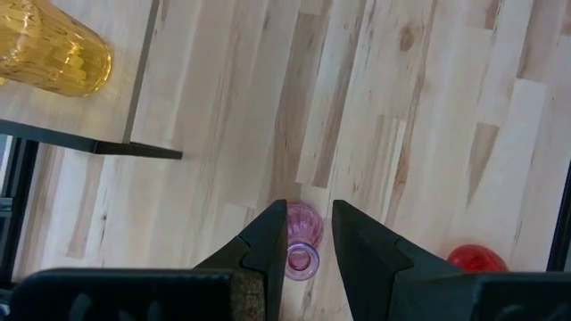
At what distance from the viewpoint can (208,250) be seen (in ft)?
1.311

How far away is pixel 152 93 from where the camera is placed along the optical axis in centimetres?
39.9

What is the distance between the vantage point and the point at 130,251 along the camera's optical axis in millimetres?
401

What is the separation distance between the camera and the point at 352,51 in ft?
1.295

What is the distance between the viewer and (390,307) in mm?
62

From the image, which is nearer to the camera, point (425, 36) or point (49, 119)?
point (49, 119)

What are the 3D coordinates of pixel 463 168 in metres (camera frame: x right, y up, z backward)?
(0.242, -0.007, -0.393)

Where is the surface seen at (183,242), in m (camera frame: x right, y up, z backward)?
(-0.145, -0.111, -0.400)

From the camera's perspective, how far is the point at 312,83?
396mm

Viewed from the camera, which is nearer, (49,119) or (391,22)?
(49,119)

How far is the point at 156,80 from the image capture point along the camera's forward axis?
0.399m

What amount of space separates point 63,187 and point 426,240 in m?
0.511

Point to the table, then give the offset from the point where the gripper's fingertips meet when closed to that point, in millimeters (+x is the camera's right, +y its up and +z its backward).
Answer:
(308, 169), offset (19, 10, -287)

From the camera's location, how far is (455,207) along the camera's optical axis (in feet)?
1.291

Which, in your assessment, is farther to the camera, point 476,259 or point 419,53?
point 419,53

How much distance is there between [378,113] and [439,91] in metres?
0.089

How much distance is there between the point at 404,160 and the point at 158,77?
0.359 m

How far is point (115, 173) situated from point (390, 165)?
15.01 inches
